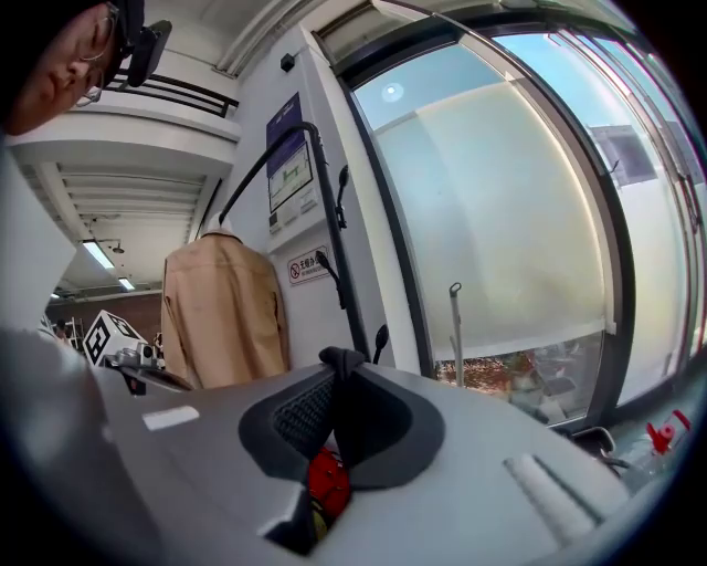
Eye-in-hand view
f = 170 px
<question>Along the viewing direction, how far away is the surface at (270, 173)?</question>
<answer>0.703 meters</answer>
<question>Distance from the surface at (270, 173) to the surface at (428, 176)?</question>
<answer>0.766 meters</answer>
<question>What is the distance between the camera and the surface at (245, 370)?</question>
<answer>0.592 meters</answer>
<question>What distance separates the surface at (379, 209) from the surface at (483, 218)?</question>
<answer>0.434 meters</answer>
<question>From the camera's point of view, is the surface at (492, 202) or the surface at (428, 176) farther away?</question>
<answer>The surface at (428, 176)</answer>
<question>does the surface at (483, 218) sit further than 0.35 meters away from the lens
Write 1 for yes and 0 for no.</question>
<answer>1</answer>
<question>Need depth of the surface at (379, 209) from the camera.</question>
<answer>0.596 meters</answer>
